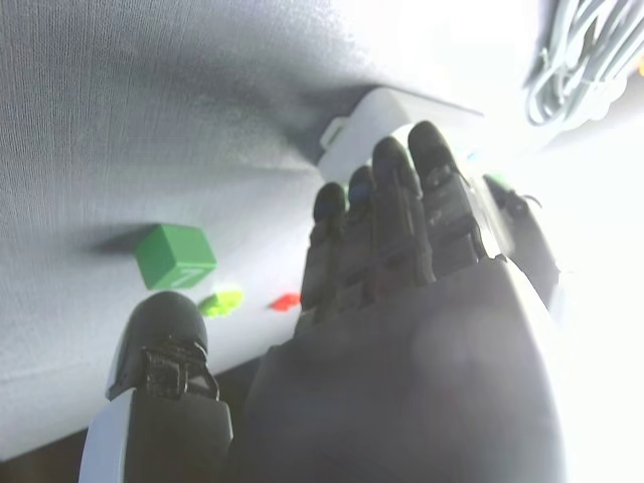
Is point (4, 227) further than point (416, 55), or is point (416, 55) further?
point (416, 55)

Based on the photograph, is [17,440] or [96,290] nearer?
[96,290]

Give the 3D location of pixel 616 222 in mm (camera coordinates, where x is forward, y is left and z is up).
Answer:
(482, -412, 41)

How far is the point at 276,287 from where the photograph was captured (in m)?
0.390

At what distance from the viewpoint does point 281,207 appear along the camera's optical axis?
237 millimetres

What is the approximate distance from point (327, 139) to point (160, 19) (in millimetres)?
103

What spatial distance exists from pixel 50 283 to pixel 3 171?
0.091 m

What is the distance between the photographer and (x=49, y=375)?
29.0cm

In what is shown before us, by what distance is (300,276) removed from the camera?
1.308ft

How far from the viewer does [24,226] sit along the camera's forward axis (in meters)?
0.141

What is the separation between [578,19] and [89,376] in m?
0.514

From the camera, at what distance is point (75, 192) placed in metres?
0.140

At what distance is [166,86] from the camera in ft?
0.398

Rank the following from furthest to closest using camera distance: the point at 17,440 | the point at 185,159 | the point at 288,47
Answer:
the point at 17,440 → the point at 185,159 → the point at 288,47

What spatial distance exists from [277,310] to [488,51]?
37.1 cm

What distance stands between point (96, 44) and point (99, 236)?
10.5 centimetres

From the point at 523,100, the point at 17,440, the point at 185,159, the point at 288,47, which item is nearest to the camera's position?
the point at 288,47

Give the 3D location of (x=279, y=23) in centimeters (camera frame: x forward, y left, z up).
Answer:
(12.3, 2.3, 8.6)

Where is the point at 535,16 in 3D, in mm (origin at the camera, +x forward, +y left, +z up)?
(192, -117, 141)

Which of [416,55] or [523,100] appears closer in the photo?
[416,55]

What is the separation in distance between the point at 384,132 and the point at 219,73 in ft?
0.269

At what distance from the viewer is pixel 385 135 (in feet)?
0.553

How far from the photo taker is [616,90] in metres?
0.229
